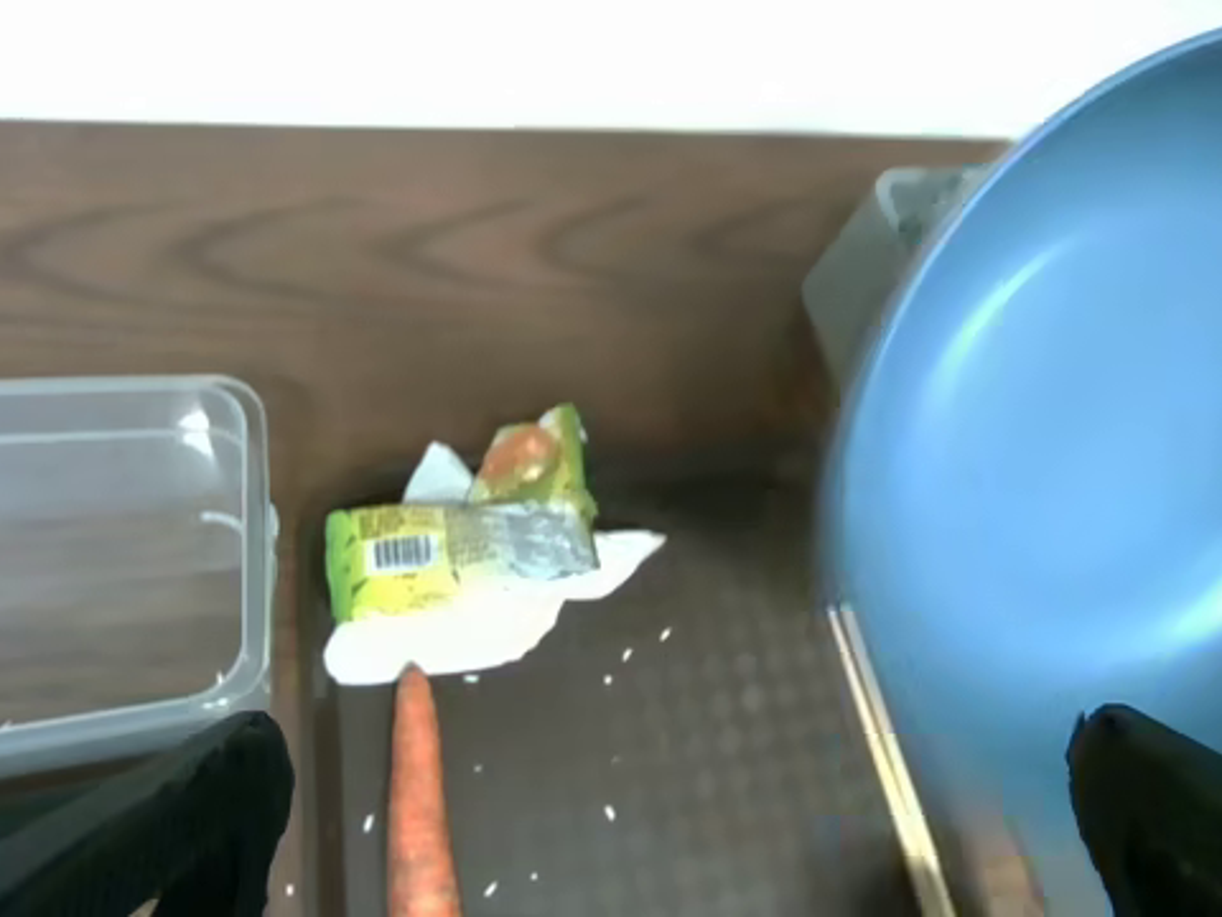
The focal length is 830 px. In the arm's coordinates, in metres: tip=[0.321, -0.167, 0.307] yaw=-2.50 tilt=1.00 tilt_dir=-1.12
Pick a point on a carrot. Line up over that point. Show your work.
Carrot: at (416, 803)
Spot straight below the gripper: (468, 877)
Gap right in the image ≈ -0.027 m
Gap up in the image ≈ 0.026 m
Image right, in the arm's axes = (cos(yaw), sin(yaw)) = (cos(-2.50), sin(-2.50)) = (-0.801, -0.598)
Image up, in the arm's axes = (-sin(yaw), cos(yaw)) = (0.598, -0.801)
Move = gap right * image right + gap up * image up = -0.027 * (-0.801, -0.598) + 0.026 * (0.598, -0.801) = (0.037, -0.005) m
Goal = tip + move = (0.321, -0.167) + (0.037, -0.005) = (0.358, -0.172) m
Distance to move = sqrt(0.037^2 + (-0.005)^2) = 0.037 m
Lined up before the move (within 0.02 m)? 0.037 >= 0.02, so no
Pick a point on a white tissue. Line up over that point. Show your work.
White tissue: at (500, 632)
Spot straight below the gripper: (468, 877)
Gap right in the image ≈ 0.000 m
Gap up in the image ≈ 0.104 m
Image right, in the arm's axes = (cos(yaw), sin(yaw)) = (cos(-2.50), sin(-2.50)) = (-0.801, -0.598)
Image up, in the arm's axes = (-sin(yaw), cos(yaw)) = (0.598, -0.801)
Move = gap right * image right + gap up * image up = 0.000 * (-0.801, -0.598) + 0.104 * (0.598, -0.801) = (0.062, -0.083) m
Goal = tip + move = (0.321, -0.167) + (0.062, -0.083) = (0.383, -0.250) m
Distance to move = sqrt(0.062^2 + (-0.083)^2) = 0.104 m
Lined up before the move (within 0.02 m)? 0.104 >= 0.02, so no
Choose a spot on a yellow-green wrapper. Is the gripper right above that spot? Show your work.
Yellow-green wrapper: at (462, 551)
Spot straight below the gripper: (468, 877)
Gap right in the image ≈ -0.023 m
Gap up in the image ≈ 0.136 m
Image right, in the arm's axes = (cos(yaw), sin(yaw)) = (cos(-2.50), sin(-2.50)) = (-0.801, -0.598)
Image up, in the arm's axes = (-sin(yaw), cos(yaw)) = (0.598, -0.801)
Move = gap right * image right + gap up * image up = -0.023 * (-0.801, -0.598) + 0.136 * (0.598, -0.801) = (0.100, -0.095) m
Goal = tip + move = (0.321, -0.167) + (0.100, -0.095) = (0.421, -0.262) m
Distance to move = sqrt(0.100^2 + (-0.095)^2) = 0.138 m
Lined up (within 0.02 m)? 0.138 >= 0.02, so no
